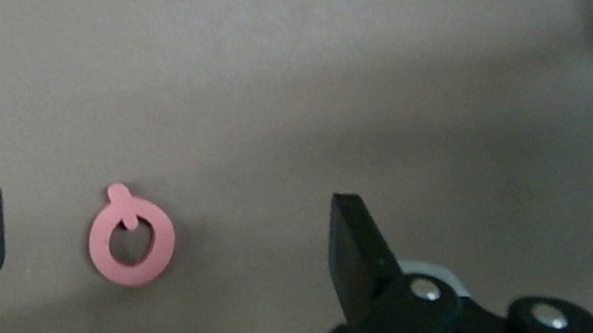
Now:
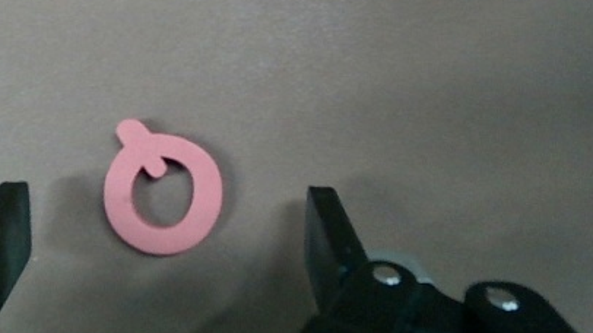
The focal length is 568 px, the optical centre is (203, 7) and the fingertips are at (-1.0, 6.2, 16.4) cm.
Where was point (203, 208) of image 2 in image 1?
[159, 256]
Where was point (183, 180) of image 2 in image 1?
[147, 234]
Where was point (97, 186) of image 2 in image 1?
[84, 228]
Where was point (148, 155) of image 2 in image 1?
[127, 212]
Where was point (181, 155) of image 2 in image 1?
[150, 216]
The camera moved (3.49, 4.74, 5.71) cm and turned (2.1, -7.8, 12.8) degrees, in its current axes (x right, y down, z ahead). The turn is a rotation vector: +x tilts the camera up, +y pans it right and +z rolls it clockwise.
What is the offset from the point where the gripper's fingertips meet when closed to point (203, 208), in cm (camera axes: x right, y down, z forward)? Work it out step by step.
In image 1: (159, 256)
Lens distortion: small
Without the rotation = (159, 256) rotated by (-2.1, 7.8, -12.8) degrees = (296, 277)
Disparity in x = 296 - 203 = 93 px
Pixels from centre = 296 - 203 = 93 px
Depth = (focal length × move right - pixels from centre × move ahead) / disparity = (568 × 3.49 - 93 × 5.71) / 93 = (1982.32 - 531.03) / 93 = 1451.29 / 93 = 15.6 cm
Right of the camera = (x - centre x) × depth / focal length = (203 - 203) × 15.6 / 568 = 0.0 cm
Down from the camera = (y - centre y) × depth / focal length = (208 - 7) × 15.6 / 568 = 5.5 cm
Offset = (right, down, depth) - fingertips = (0.0, 5.5, 15.6) - (-1.0, 6.2, 16.4) = (1.0, -0.7, -0.8) cm
Between the fingers? yes
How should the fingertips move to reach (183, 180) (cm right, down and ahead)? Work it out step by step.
In image 1: (147, 234)
Lens distortion: small
Without the rotation = (147, 234) rotated by (-2.1, 7.8, -12.8) degrees = (279, 257)
Disparity in x = 279 - 183 = 96 px
Pixels from centre = 279 - 203 = 76 px
Depth = (focal length × move right - pixels from centre × move ahead) / disparity = (568 × 3.49 - 76 × 5.71) / 96 = (1982.32 - 433.96) / 96 = 1548.36 / 96 = 16.1 cm
Right of the camera = (x - centre x) × depth / focal length = (183 - 203) × 16.1 / 568 = -0.6 cm
Down from the camera = (y - centre y) × depth / focal length = (180 - 7) × 16.1 / 568 = 4.9 cm
Offset = (right, down, depth) - fingertips = (-0.6, 4.9, 16.1) - (-1.0, 6.2, 16.4) = (0.4, -1.3, -0.3) cm
Between the fingers? maybe
